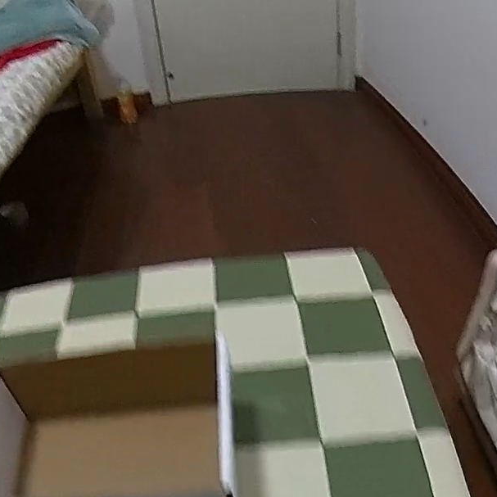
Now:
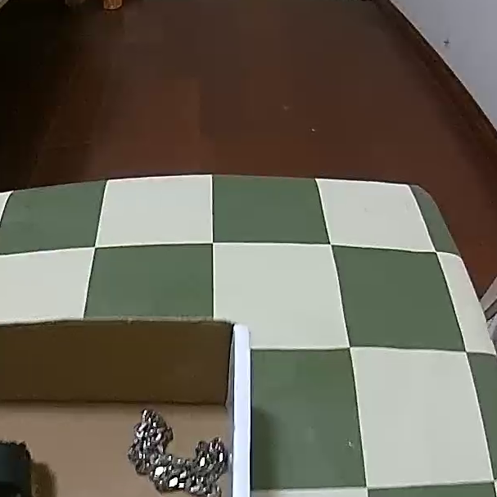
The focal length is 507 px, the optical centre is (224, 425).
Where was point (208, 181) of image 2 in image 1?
[210, 262]
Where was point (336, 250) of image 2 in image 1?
[299, 301]
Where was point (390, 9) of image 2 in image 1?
[376, 96]
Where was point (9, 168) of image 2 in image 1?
[56, 268]
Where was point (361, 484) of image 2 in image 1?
[318, 442]
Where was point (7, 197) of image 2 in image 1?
[70, 281]
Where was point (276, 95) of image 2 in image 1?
[279, 191]
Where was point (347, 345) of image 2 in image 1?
[306, 360]
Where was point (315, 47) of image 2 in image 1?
[311, 142]
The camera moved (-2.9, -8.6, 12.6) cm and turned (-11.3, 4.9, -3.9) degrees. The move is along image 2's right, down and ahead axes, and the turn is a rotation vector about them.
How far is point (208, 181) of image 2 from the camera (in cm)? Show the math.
Same point in image 1: (210, 262)
Lens distortion: too large to triangulate
Depth by eye ≈ 32.5 cm
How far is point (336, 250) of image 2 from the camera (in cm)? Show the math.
Same point in image 1: (299, 301)
Lens distortion: too large to triangulate
Depth by eye ≈ 30.2 cm
